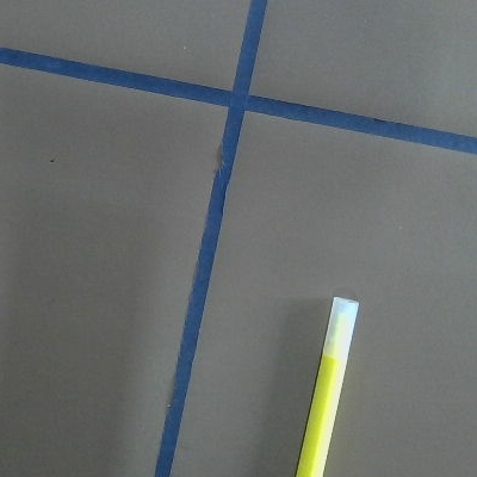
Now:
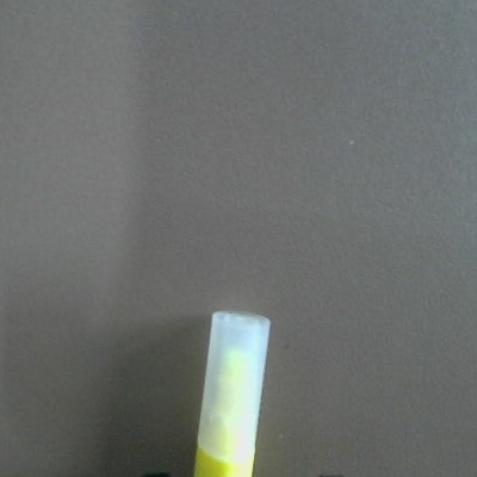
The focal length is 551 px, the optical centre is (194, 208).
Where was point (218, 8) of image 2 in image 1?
[346, 165]
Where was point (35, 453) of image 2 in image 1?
[249, 351]
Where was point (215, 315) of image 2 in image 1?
[334, 298]
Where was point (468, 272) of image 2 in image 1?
[449, 288]
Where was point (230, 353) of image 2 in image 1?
[341, 314]
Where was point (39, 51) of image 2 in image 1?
[267, 178]
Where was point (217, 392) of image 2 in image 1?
[334, 330]
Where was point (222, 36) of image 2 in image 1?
[346, 177]
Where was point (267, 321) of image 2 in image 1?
[357, 302]
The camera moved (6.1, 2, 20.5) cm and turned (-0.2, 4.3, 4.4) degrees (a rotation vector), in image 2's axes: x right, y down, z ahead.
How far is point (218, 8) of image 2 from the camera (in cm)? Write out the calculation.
Same point in image 1: (346, 165)
Lens distortion: small
With the camera's turn undone = (346, 165) rotated by (0.2, -4.3, -4.4) degrees = (299, 154)
Disparity in y = 154 - 8 = 146 px
Pixels from centre = 154 - 208 = -54 px
Depth = (focal length * move down - pixels from centre * move ahead) / disparity = (551 * 2 - (-54) * 20.5) / 146 = (1102 - (-1107)) / 146 = 2209 / 146 = 15.1 cm
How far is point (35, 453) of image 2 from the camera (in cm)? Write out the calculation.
Same point in image 1: (249, 351)
Lens distortion: small
With the camera's turn undone = (249, 351) rotated by (0.2, -4.3, -4.4) degrees = (218, 345)
Disparity in x = 218 - 35 = 183 px
Pixels from centre = 218 - 194 = 24 px
Depth = (focal length * move right - pixels from centre * move ahead) / disparity = (551 * 6.1 - 24 * 20.5) / 183 = (3361.1 - 492) / 183 = 2869.1 / 183 = 15.7 cm
